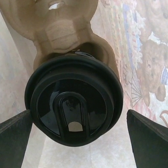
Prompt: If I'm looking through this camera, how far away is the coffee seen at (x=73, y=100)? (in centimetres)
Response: Around 13.3 cm

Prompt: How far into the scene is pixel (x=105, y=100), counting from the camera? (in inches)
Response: Around 5.1 in

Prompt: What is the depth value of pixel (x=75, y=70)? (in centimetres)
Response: Around 12.8 cm

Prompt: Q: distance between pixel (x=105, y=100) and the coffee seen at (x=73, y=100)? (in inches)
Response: Around 1.0 in

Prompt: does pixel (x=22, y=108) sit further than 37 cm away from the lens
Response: No

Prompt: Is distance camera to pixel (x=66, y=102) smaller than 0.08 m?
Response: No

